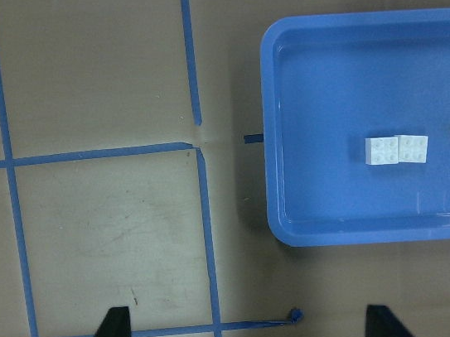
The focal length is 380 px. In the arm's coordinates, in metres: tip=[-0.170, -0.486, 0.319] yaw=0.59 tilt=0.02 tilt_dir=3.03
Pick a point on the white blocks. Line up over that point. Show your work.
White blocks: pixel (398, 149)
Where the gripper would land: (234, 193)
Gap right in the picture ≈ 0.195 m
Gap up in the picture ≈ 0.054 m
Picture right, in the arm's axes = (cos(yaw), sin(yaw)) = (cos(0.59), sin(0.59)) = (0.831, 0.556)
Picture up, in the arm's axes = (-sin(yaw), cos(yaw)) = (-0.556, 0.831)
Move = gap right × picture right + gap up × picture up = 0.195 × (0.831, 0.556) + 0.054 × (-0.556, 0.831) = (0.132, 0.153) m
Target = tip + move = (-0.170, -0.486) + (0.132, 0.153) = (-0.038, -0.333) m
Distance to move = √(0.132² + 0.153²) = 0.202 m
Lined up before moving (within 0.02 m)? 0.202 ≥ 0.02, so no
